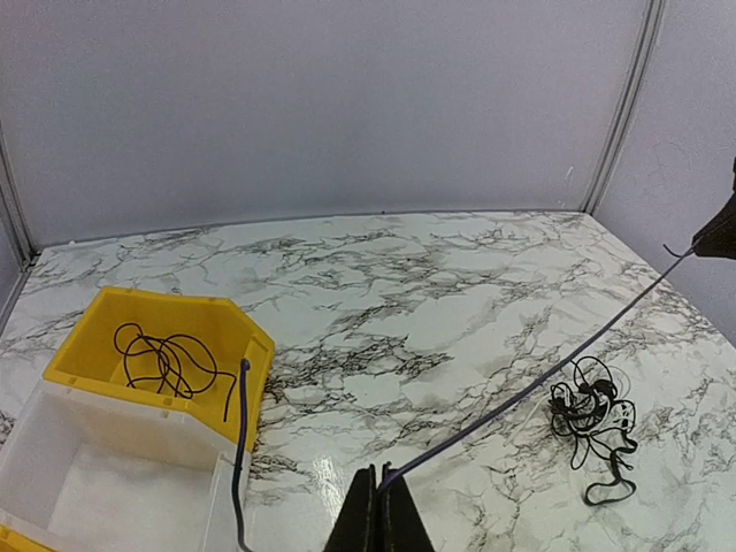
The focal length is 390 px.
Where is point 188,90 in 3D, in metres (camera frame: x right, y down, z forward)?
(-0.259, -0.268, 0.450)

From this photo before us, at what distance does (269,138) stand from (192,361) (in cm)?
35.4

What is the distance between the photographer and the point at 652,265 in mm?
714

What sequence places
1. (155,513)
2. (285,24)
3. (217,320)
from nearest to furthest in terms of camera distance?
(155,513), (217,320), (285,24)

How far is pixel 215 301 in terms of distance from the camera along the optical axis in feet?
1.068

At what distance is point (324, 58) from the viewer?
489mm

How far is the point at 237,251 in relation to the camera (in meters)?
0.522

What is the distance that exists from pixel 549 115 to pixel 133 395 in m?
0.791

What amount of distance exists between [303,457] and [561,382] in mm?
293

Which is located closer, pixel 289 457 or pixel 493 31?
pixel 289 457

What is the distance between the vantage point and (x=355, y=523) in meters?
0.066

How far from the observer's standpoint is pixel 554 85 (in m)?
0.628

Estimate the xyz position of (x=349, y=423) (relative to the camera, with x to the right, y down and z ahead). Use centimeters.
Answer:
(-2.4, 12.7, 33.6)

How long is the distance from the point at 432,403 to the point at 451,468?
0.073 meters

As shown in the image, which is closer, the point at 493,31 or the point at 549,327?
the point at 549,327

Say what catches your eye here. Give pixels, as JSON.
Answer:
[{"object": "cable", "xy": [541, 380]}]

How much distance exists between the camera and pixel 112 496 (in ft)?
0.771

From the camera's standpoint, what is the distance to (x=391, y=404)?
359 mm
